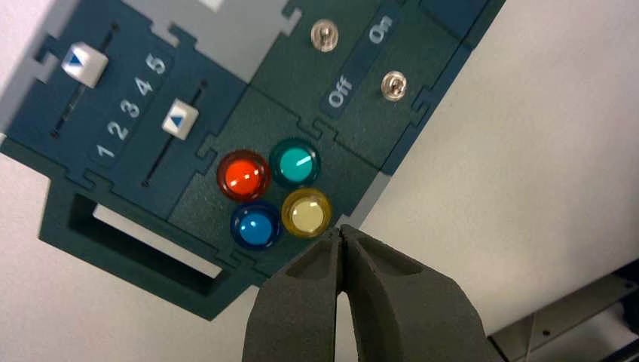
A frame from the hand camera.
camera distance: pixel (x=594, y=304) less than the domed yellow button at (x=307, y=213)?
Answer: No.
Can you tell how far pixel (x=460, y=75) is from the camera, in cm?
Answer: Approximately 30.8 centimetres.
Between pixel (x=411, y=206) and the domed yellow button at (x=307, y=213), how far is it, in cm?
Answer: Approximately 15.0 centimetres.
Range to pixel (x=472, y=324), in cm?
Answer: Approximately 7.0 centimetres.
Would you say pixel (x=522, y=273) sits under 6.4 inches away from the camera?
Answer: No.
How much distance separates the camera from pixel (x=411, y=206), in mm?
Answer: Approximately 322 millimetres.
